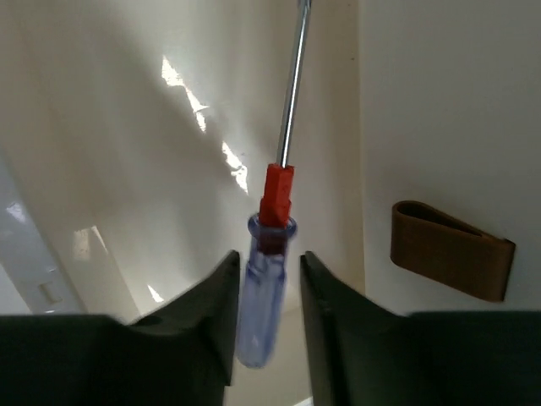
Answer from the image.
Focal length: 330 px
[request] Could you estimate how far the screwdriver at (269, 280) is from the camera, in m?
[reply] About 0.122 m.
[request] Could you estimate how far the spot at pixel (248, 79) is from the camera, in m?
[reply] About 0.173 m.
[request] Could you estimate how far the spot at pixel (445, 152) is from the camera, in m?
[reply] About 0.093 m.
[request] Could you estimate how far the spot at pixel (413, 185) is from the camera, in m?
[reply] About 0.107 m.
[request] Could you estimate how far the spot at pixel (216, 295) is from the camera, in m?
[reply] About 0.093 m.
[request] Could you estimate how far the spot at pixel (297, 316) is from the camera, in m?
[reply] About 0.237 m.
